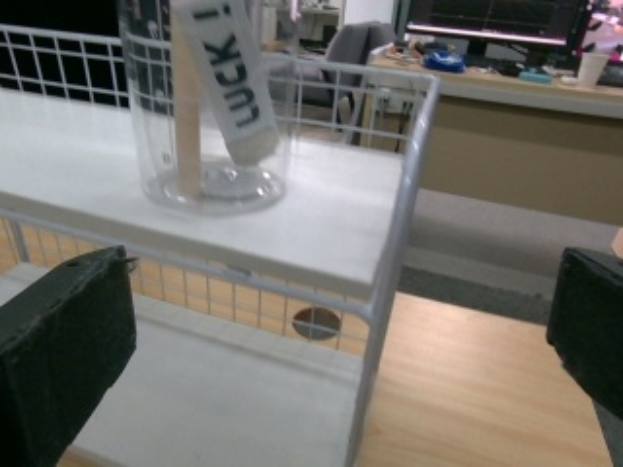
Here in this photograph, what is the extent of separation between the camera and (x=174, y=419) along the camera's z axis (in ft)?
0.999

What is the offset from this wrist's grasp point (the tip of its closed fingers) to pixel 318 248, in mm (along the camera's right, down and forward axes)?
(-4, -3, 57)

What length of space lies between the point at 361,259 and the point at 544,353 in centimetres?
33.5

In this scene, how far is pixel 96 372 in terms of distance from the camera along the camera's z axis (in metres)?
0.074

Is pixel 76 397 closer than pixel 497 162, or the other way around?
pixel 76 397

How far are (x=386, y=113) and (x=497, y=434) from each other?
1.318 m

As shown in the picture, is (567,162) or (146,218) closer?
(146,218)

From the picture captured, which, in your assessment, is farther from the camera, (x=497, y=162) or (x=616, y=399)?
(x=497, y=162)

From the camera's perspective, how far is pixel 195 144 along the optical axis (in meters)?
0.176

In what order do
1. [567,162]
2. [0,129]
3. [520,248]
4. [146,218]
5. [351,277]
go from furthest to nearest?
[520,248], [567,162], [0,129], [146,218], [351,277]

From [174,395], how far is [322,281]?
22.5cm

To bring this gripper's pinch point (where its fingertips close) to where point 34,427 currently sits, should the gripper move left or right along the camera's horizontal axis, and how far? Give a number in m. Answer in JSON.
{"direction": "left", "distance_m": 0.046}

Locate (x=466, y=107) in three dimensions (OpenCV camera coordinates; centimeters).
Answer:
(52.2, -42.4, 143.4)

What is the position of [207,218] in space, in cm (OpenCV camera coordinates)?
(-4.6, -0.6, 18.5)

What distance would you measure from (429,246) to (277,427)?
1.685 metres

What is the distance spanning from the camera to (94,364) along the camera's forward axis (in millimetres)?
73

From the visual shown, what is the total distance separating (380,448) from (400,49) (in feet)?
5.713

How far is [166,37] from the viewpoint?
0.156 metres

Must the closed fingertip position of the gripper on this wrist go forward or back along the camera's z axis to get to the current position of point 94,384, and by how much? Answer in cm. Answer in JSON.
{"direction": "back", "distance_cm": 3.9}

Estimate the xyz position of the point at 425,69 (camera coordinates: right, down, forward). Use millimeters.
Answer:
(393, -569, 1465)

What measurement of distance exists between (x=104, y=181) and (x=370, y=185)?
0.138 metres

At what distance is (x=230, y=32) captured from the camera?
15.7 cm

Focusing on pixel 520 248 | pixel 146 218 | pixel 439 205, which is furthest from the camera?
pixel 439 205

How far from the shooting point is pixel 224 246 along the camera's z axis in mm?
166

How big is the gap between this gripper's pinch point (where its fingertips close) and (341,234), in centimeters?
7.0

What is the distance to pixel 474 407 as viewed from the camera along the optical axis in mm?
347

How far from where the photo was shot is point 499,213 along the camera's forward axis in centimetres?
221.9
